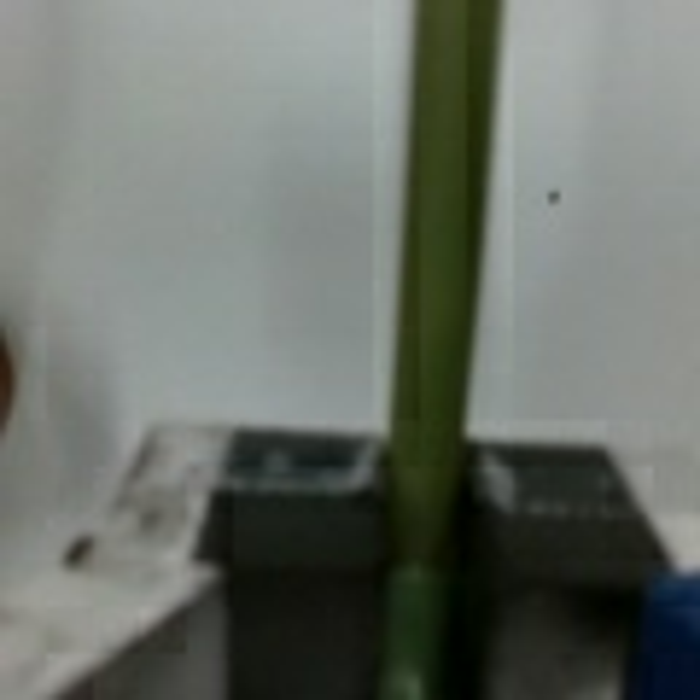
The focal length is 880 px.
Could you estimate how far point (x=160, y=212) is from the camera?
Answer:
269 millimetres
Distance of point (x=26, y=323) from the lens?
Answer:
283 millimetres
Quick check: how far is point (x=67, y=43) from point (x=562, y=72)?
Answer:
140 millimetres
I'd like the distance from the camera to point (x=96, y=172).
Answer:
265 millimetres
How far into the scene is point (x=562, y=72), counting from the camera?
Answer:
254 millimetres
